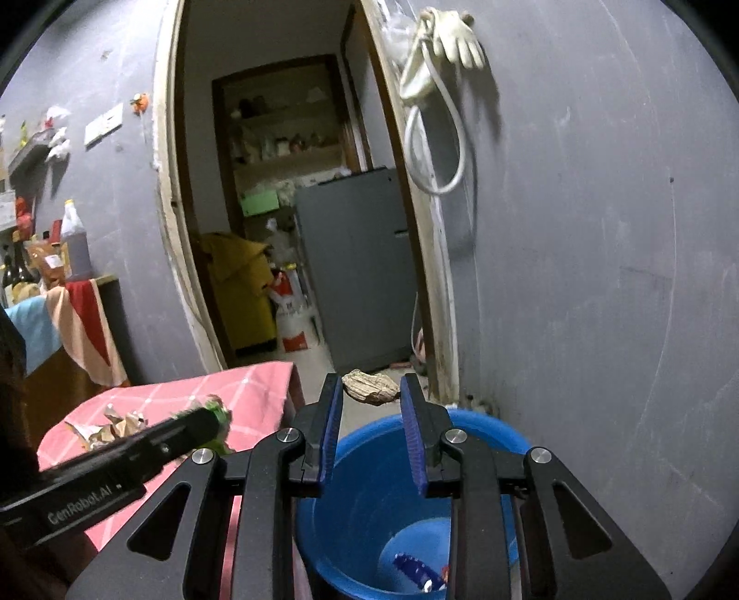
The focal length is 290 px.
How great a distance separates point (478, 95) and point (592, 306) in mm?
551

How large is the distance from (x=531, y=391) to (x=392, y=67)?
101.2 cm

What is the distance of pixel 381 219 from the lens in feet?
3.638

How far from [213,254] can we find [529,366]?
1641mm

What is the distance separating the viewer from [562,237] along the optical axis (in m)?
0.445

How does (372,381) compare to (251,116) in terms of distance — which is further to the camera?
(251,116)

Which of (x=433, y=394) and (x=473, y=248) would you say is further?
(x=433, y=394)

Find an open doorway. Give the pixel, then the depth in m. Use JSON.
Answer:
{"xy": [299, 230], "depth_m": 1.056}

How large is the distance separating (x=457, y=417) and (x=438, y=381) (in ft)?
2.105

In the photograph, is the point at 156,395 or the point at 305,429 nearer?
the point at 305,429

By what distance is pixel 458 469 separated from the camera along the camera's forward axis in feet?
0.221

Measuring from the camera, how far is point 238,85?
1.492m

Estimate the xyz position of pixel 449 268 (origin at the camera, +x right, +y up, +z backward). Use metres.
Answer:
(0.242, 0.115, -0.802)

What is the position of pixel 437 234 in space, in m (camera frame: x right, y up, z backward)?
(0.201, 0.209, -0.772)

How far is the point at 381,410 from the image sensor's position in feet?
3.419

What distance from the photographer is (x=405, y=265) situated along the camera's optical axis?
117.5cm

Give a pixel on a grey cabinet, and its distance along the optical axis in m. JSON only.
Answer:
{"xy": [356, 268], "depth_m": 1.123}

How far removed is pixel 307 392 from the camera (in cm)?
125.2

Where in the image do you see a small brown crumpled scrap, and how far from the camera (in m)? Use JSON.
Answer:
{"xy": [371, 388], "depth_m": 0.118}

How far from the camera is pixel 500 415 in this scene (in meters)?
0.820
